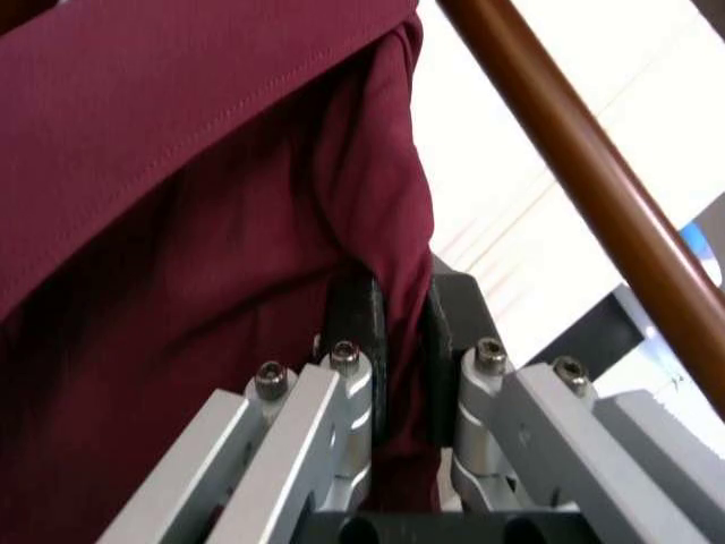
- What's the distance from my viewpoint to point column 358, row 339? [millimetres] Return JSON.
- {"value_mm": 98}
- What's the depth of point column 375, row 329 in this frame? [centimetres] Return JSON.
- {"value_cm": 10.1}
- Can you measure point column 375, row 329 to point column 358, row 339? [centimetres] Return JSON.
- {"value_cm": 0.6}
